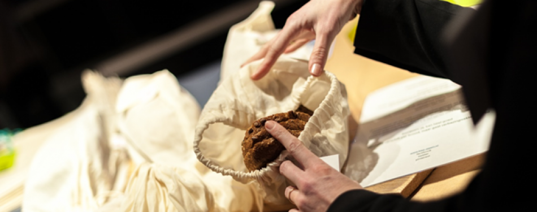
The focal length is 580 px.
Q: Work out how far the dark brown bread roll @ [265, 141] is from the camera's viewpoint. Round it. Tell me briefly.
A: Its depth is about 24 inches.
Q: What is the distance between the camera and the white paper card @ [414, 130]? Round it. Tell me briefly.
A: Maybe 27 inches.
